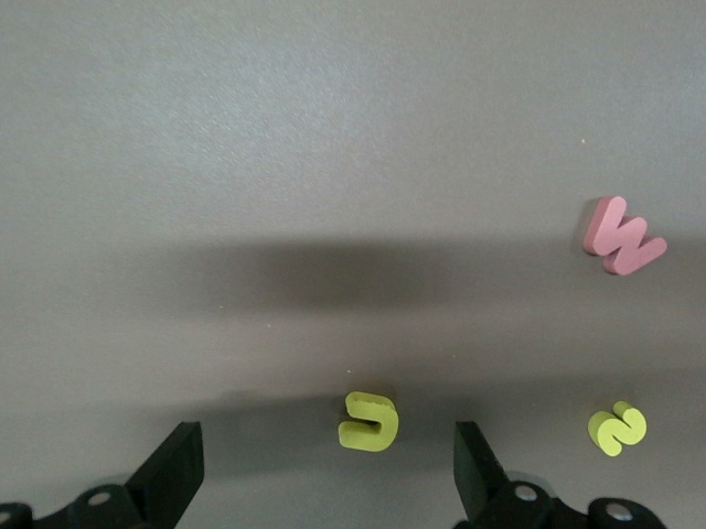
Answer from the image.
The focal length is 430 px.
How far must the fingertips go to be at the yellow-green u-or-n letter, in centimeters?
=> 3.2 centimetres
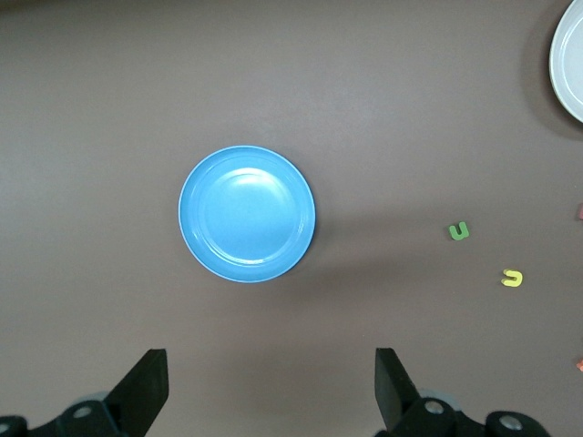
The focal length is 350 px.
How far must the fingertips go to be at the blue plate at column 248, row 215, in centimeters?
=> 37.2 centimetres
